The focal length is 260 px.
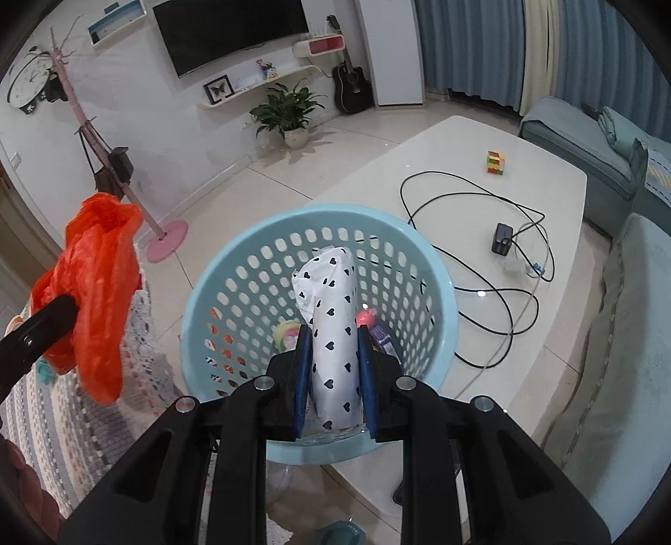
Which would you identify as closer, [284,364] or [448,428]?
[448,428]

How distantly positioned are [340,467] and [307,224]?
1.227 feet

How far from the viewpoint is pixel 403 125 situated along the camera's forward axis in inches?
69.01

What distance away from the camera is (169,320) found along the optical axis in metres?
1.09

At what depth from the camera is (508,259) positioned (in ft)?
1.58

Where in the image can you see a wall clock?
[26,86]

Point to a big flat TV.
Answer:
[234, 35]

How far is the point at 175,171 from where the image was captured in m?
1.45

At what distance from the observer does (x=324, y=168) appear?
5.073 feet

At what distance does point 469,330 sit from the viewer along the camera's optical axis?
42.2 centimetres

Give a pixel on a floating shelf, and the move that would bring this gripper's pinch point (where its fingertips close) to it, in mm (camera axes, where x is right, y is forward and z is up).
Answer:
[260, 86], offset (-554, 1362, 1412)

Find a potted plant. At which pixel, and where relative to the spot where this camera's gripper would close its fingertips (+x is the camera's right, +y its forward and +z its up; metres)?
(290, 114), offset (-0.310, 1.391, 1.124)

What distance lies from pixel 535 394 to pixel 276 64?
2330mm

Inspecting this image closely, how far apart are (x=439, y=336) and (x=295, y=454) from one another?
0.14 m

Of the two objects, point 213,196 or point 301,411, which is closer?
point 301,411

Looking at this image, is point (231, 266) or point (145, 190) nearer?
point (231, 266)

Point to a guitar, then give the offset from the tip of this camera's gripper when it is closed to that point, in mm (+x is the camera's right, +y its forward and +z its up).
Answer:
[352, 86], offset (153, 1752, 1705)

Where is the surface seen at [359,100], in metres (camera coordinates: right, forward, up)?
(0.219, 1.982, 1.580)

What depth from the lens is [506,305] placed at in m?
0.43

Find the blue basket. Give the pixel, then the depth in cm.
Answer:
(234, 288), 30.1 cm

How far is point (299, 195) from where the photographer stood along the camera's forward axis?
1.43 metres

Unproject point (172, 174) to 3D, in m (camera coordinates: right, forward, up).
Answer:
(-1.131, 1.441, 0.685)

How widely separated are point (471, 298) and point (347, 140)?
164.4 centimetres
